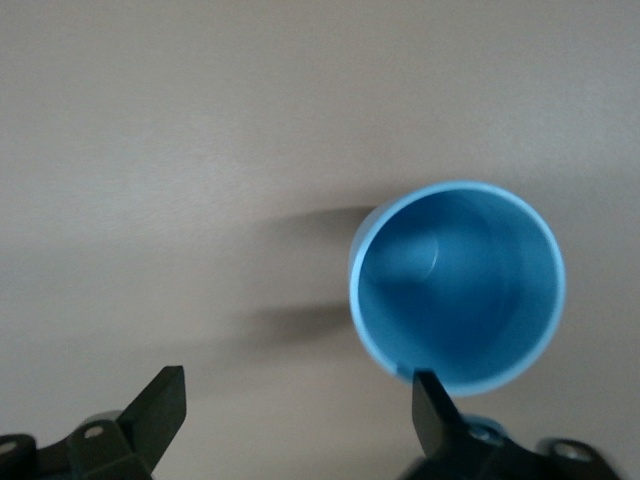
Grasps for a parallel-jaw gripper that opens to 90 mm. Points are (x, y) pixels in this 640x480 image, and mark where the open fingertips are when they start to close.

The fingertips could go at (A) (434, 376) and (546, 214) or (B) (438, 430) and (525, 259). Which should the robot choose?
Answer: A

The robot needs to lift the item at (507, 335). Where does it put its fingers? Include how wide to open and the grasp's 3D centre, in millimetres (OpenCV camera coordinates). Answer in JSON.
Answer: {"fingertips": [[438, 372], [528, 198]], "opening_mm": 90, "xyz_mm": [73, 20, 177]}

